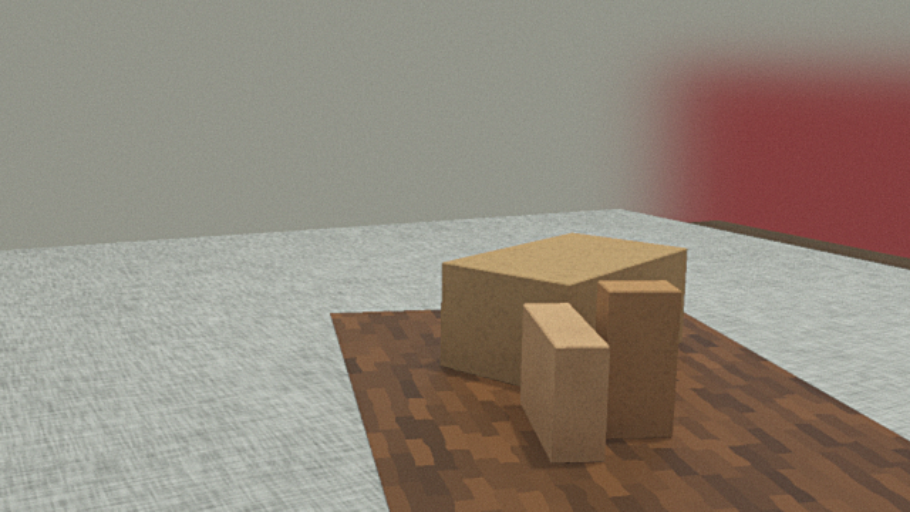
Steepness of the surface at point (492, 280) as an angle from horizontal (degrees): 90
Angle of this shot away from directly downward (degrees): 79
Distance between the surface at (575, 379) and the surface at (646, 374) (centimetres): 5
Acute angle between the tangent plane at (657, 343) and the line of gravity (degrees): 0
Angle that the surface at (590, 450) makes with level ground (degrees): 90
